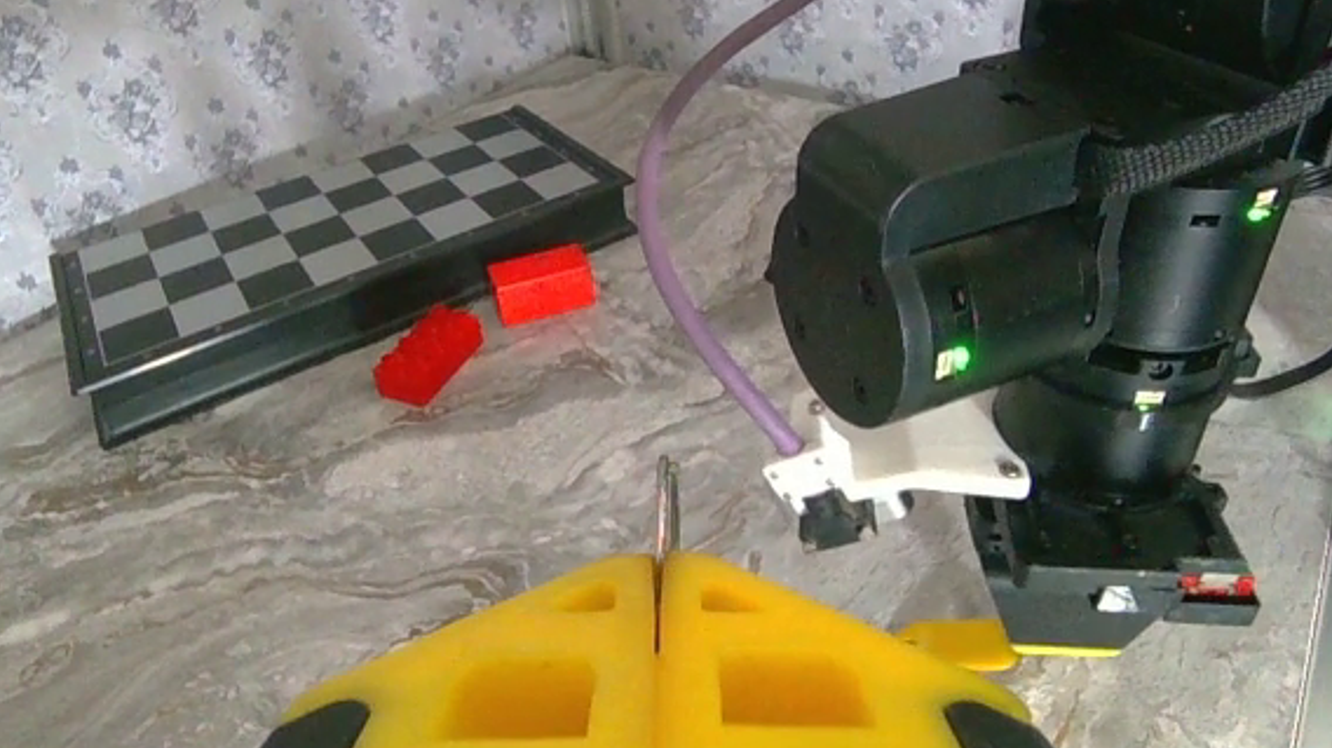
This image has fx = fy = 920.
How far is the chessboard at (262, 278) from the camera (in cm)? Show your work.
True span ≈ 35.1 cm
Opposite edges: (69, 356), (584, 149)
Apparent span = sqrt((584 - 69)^2 + (356 - 149)^2) = 555 px
Distance = focal length * true span / apparent span = 920 * 35.1 / 555 = 58.2 cm
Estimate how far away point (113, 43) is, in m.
0.648
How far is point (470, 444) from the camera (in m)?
0.482
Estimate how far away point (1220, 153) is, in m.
0.188
